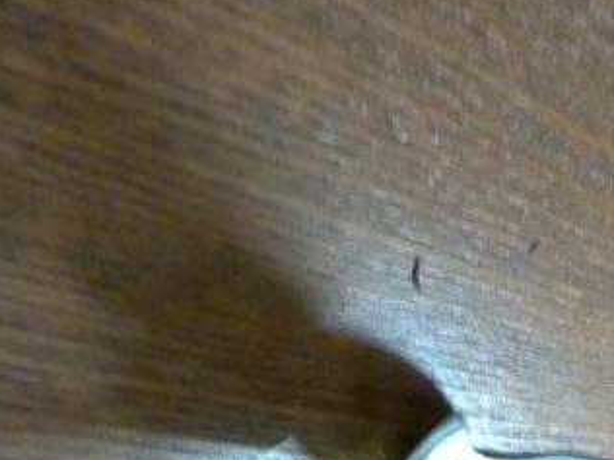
further back: the surface at (587, 218) or the surface at (105, 24)	surface at (587, 218)
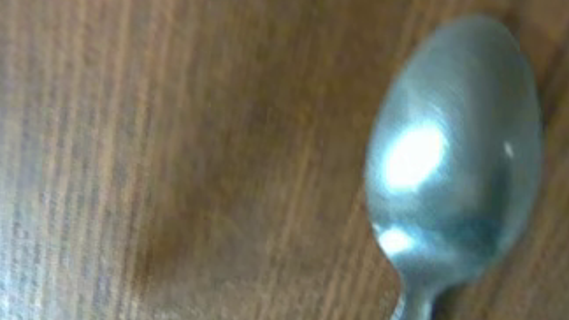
further back: the surface at (355, 319) or the surface at (510, 37)	surface at (355, 319)
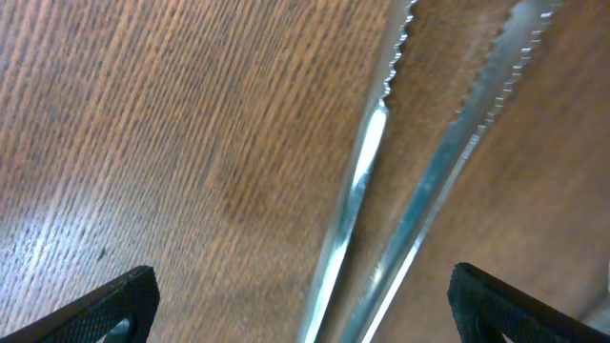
further back: the surface at (274, 305) or the surface at (307, 159)	surface at (274, 305)
